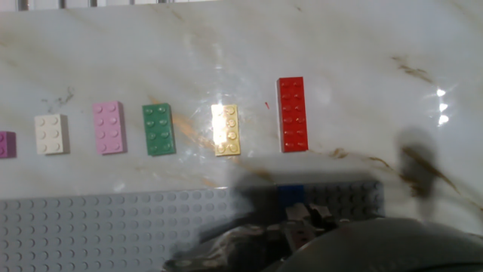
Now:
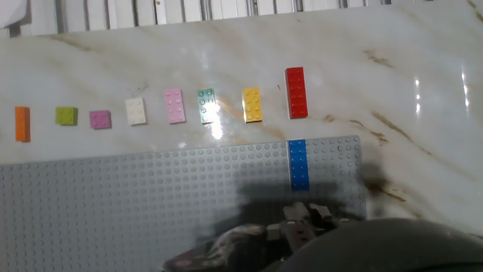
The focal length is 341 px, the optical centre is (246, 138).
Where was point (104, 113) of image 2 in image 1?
[2, 136]
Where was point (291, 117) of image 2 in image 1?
[284, 150]
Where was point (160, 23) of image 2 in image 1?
[97, 5]
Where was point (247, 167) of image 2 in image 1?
[216, 222]
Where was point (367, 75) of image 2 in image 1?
[395, 93]
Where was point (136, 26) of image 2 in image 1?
[62, 7]
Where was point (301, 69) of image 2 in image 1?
[300, 79]
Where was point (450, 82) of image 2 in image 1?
out of view
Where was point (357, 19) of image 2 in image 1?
[383, 10]
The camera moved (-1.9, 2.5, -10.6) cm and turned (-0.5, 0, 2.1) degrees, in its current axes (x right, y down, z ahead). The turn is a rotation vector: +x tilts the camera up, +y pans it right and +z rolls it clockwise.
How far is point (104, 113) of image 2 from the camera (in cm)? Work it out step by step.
Same point in image 1: (2, 136)
Lens distortion: small
With the camera's turn undone = (2, 136) rotated by (0.5, 0, -2.1) degrees = (2, 142)
Disparity in x = 2 - 104 = -102 px
Pixels from centre = 2 - 246 = -244 px
Depth = (focal length * move right - pixels from centre * move ahead) / disparity = (341 * (-1.9) - (-244) * (-10.6)) / (-102) = (-647.9 - 2586.4) / (-102) = -3234.3 / (-102) = 31.7 cm
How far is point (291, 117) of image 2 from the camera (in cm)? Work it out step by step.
Same point in image 1: (284, 150)
Lens distortion: small
With the camera's turn undone = (284, 150) rotated by (0.5, 0, -2.1) degrees = (284, 146)
Disparity in y = 146 - 117 = 29 px
Pixels from centre = 146 - 138 = 8 px
Depth = (focal length * move down - pixels from centre * move ahead) / disparity = (341 * 2.5 - 8 * (-10.6)) / 29 = (852.5 - (-84.8)) / 29 = 937.3 / 29 = 32.3 cm
